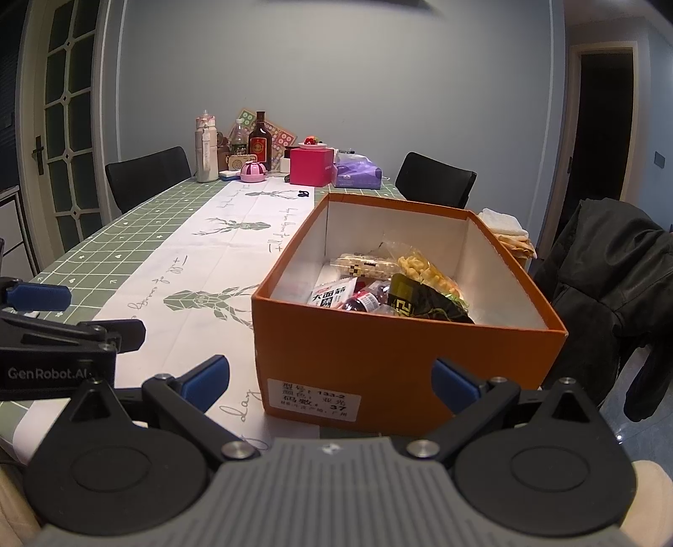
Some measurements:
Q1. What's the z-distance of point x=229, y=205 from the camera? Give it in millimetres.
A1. 749 mm

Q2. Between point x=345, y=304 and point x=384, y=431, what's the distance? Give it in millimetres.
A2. 126 mm

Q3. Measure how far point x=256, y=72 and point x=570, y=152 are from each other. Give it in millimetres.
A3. 2580 mm

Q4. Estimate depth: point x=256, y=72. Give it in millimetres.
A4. 1028 mm

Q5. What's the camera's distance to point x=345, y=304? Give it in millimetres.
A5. 305 mm

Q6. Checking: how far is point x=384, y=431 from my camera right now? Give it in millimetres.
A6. 228 mm

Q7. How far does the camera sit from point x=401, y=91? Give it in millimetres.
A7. 1069 mm

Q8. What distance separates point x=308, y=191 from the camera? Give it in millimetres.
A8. 902 mm

